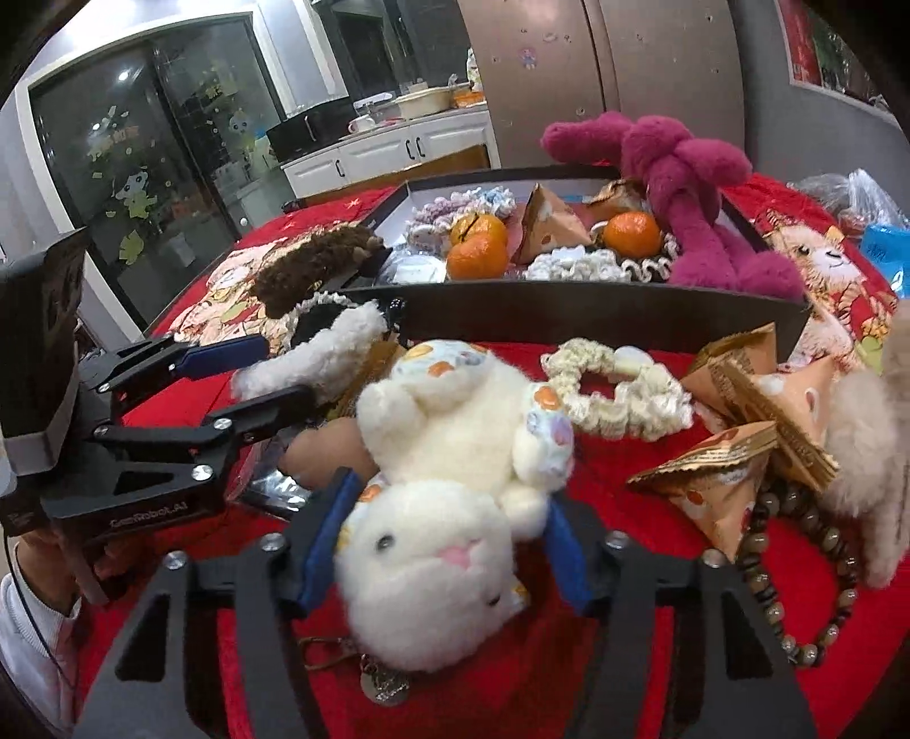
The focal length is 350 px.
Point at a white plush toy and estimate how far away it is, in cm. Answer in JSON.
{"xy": [456, 414], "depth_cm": 10.1}
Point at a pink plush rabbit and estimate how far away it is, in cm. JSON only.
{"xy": [681, 167], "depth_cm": 15.3}
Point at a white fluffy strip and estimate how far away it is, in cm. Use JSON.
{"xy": [327, 362], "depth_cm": 14.2}
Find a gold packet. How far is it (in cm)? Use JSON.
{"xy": [712, 483], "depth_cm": 8.6}
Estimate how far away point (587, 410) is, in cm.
12.1
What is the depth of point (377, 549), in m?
0.076
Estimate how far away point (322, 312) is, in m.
0.187
